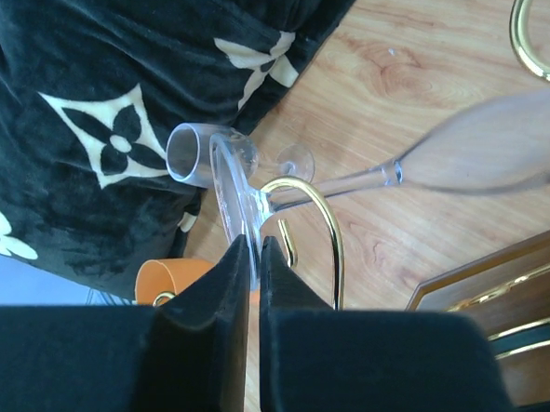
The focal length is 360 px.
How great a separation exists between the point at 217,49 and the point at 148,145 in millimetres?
140

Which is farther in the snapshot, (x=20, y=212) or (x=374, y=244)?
(x=20, y=212)

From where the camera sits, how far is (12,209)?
18.21 inches

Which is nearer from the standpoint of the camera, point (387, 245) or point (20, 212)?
point (387, 245)

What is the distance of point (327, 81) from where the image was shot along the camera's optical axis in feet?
1.505

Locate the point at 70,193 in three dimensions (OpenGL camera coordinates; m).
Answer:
(-0.260, 0.015, -0.454)

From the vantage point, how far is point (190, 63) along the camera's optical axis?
0.394 metres

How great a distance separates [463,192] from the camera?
354 mm

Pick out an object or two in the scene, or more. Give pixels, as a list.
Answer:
- stem [350, 181]

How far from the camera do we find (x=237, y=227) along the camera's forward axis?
6.55 inches

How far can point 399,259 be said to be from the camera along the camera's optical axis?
15.51 inches

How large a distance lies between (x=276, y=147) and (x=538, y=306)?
0.345 meters

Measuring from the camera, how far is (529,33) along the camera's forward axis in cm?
32.0

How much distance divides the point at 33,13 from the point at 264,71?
25.8 centimetres

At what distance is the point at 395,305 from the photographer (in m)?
0.395

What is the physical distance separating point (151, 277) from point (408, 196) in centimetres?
31.1

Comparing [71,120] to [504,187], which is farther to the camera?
[71,120]

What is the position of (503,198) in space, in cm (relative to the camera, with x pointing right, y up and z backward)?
(21.0, 0.7, -33.2)
